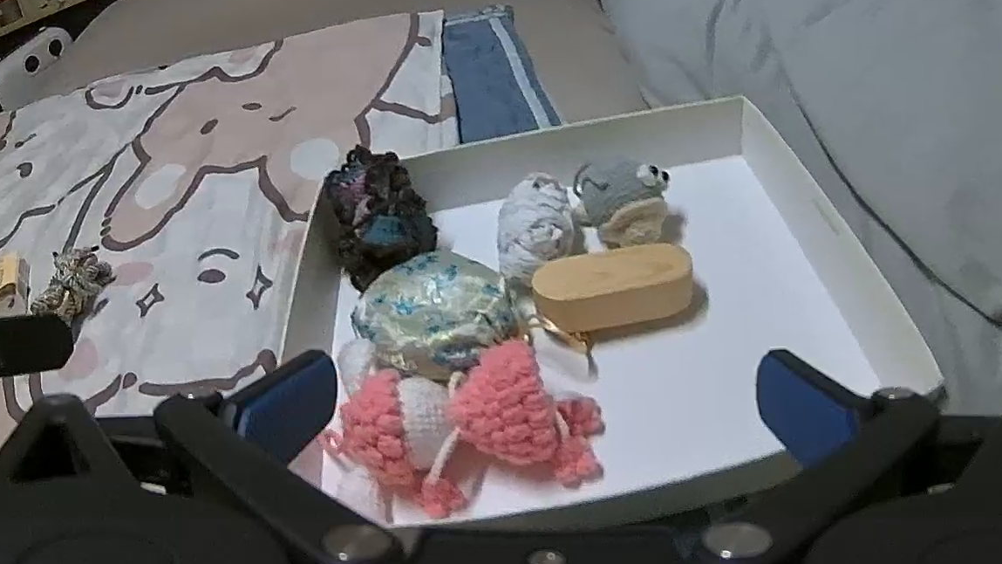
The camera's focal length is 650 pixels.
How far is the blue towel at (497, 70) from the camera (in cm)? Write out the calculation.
Real span: about 8.5 cm
Edges: (450, 81), (532, 63)
Apparent span = sqrt((532 - 450)^2 + (81 - 63)^2) = 84 px
Depth = focal length * real span / apparent span = 650 * 8.5 / 84 = 65.8 cm
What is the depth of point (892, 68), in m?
0.36
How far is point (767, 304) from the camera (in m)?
0.37
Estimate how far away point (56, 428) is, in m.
0.07
